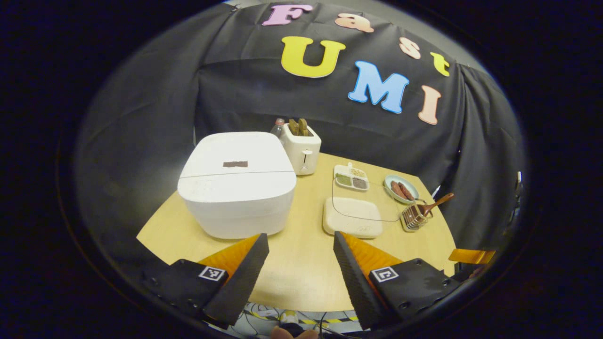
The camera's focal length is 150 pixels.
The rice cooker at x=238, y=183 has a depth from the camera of 10 in.
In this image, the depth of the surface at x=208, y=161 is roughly 11 in.
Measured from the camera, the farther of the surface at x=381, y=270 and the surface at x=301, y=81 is the surface at x=301, y=81.
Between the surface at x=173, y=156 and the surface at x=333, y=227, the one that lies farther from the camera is the surface at x=173, y=156.
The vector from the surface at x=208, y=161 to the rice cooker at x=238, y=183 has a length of 4 in.
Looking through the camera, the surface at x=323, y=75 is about 25 in away.
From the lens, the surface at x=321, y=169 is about 28 in away.
